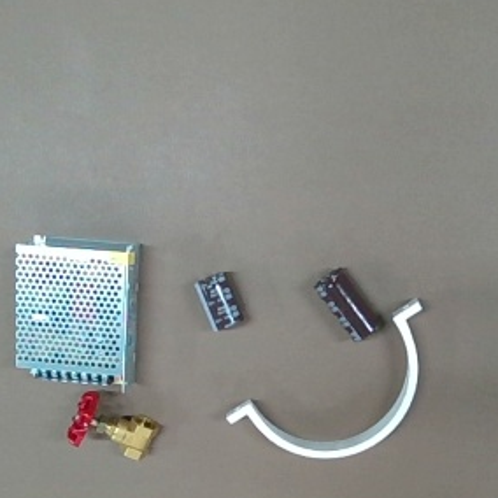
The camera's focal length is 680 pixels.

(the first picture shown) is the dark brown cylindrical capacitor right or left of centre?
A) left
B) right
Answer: B
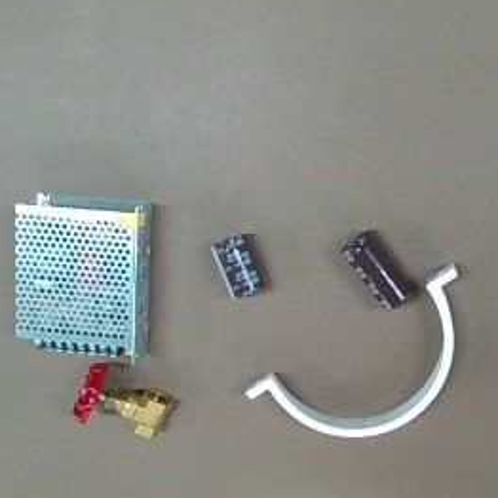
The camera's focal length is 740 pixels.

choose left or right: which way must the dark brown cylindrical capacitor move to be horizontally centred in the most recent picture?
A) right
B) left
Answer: B
